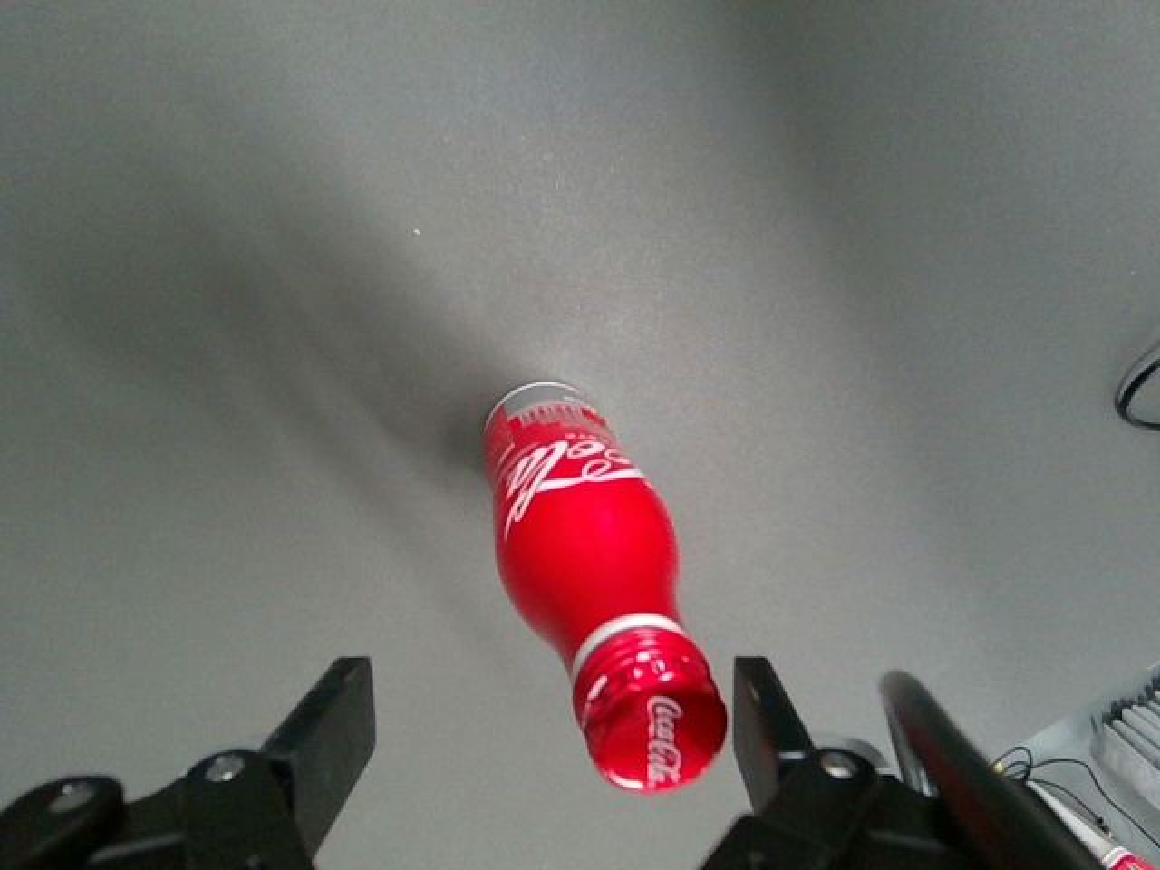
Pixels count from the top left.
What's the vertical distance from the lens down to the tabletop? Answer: 27.4 centimetres
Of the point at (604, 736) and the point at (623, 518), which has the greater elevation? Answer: the point at (604, 736)
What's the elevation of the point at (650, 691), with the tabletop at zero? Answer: 16.8 centimetres
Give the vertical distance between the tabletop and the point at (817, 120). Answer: 0.0 centimetres
